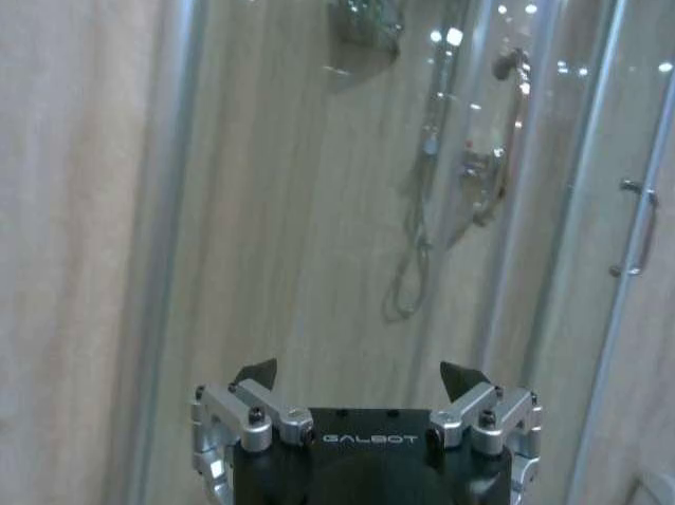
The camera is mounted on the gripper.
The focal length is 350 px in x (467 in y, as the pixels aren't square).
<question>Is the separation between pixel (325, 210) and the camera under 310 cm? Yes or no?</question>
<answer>Yes.</answer>
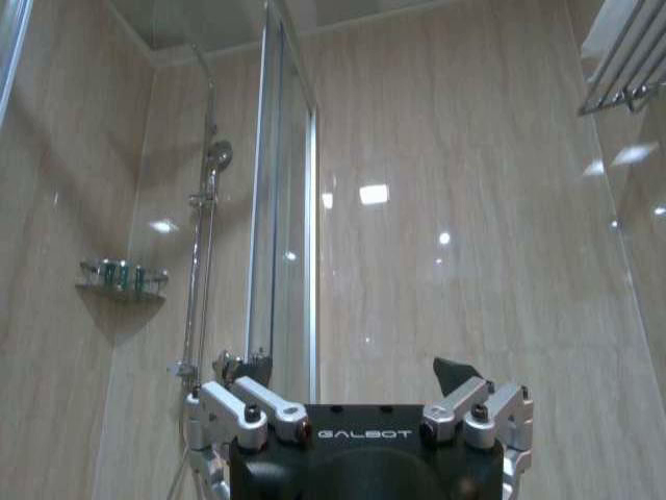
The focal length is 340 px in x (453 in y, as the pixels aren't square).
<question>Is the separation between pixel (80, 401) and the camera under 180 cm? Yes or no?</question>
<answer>Yes.</answer>
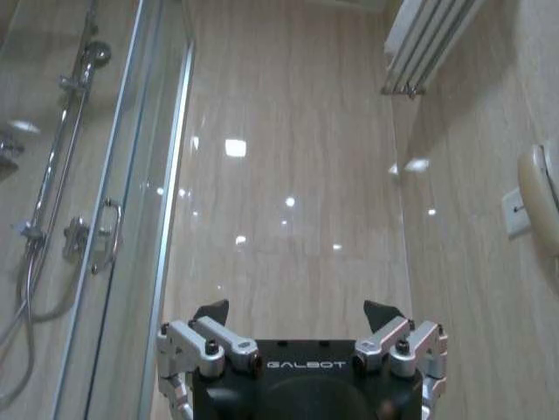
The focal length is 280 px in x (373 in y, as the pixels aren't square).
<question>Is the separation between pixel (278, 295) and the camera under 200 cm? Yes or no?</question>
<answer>Yes.</answer>
